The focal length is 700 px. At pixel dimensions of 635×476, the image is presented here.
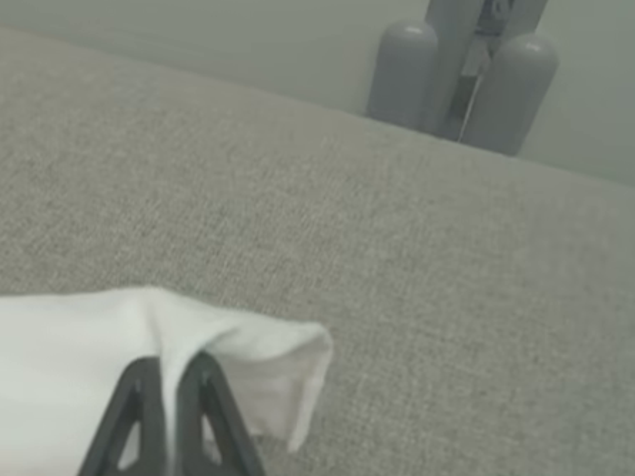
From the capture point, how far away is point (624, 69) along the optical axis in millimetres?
512

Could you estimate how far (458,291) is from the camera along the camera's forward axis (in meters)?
0.235

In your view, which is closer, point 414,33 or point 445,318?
point 445,318

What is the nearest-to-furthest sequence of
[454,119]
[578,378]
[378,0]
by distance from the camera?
[578,378]
[378,0]
[454,119]

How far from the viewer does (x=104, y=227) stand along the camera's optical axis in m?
0.221

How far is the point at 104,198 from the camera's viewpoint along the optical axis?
0.230m

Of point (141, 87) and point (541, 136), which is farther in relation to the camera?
point (541, 136)

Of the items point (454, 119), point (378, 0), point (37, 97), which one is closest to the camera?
point (37, 97)

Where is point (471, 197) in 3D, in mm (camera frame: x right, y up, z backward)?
(53, 14, -269)

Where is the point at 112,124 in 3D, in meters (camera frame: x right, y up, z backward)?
(-0.076, 0.042, -0.257)

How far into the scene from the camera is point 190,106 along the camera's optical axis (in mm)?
274

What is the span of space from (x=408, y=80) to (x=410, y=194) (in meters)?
0.313

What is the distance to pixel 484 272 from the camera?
0.244 m

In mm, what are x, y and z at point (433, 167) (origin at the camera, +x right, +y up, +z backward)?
(41, 25, -277)

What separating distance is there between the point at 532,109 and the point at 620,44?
72 millimetres

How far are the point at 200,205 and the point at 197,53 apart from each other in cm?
36.9

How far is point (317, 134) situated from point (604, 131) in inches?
13.39

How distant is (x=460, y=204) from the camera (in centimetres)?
26.5

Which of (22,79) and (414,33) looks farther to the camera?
(414,33)

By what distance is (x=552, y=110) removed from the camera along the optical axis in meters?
0.552

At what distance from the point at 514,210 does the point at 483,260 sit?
31 mm

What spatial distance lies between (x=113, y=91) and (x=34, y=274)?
9.8cm

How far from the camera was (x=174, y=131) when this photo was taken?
26.1 cm
